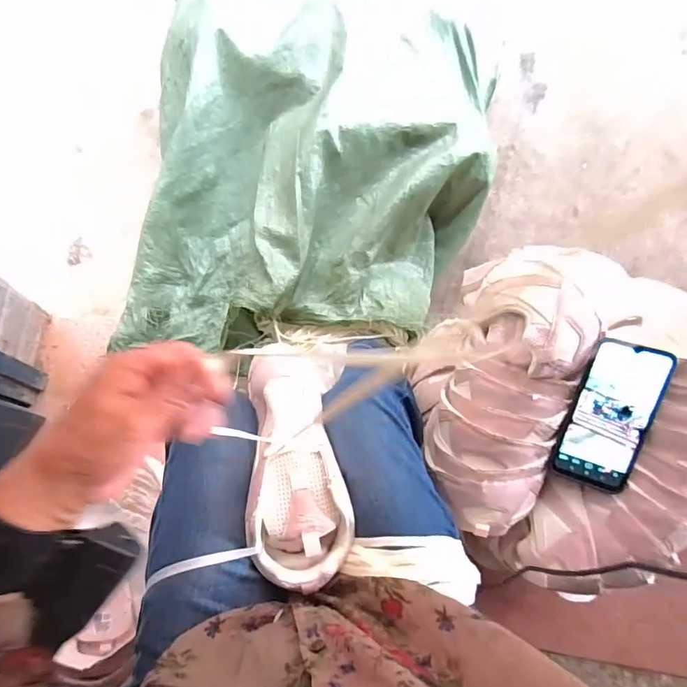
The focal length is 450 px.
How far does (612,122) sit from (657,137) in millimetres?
117

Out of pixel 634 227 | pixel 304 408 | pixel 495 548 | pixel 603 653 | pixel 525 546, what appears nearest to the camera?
pixel 304 408

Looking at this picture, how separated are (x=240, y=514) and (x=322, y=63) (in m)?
0.827

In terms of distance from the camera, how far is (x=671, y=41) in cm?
144.8

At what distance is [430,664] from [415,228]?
0.753 m

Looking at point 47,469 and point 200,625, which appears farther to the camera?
point 200,625

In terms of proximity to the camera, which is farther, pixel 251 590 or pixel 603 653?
pixel 603 653

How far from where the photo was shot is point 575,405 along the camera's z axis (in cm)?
54.9

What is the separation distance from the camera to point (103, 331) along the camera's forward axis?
95.6cm

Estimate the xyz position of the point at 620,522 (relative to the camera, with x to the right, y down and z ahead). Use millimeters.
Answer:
(313, 209, 526)

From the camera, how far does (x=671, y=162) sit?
1.282 metres

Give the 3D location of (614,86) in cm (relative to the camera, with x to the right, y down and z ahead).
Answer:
(71.6, -67.4, 139.0)

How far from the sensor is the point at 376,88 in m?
0.902

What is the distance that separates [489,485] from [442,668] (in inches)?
9.03

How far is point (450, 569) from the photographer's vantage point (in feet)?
1.417

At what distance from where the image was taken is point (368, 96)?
2.941ft

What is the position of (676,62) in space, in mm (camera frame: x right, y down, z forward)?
(882, -738, 1419)

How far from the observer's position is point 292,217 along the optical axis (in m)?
0.858

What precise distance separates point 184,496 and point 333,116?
71.8 cm

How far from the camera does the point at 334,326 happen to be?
0.859 m

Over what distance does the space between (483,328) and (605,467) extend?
8.40 inches

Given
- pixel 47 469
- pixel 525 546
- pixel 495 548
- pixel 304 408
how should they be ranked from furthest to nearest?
pixel 495 548 > pixel 525 546 > pixel 304 408 > pixel 47 469

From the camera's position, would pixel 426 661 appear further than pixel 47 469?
Yes
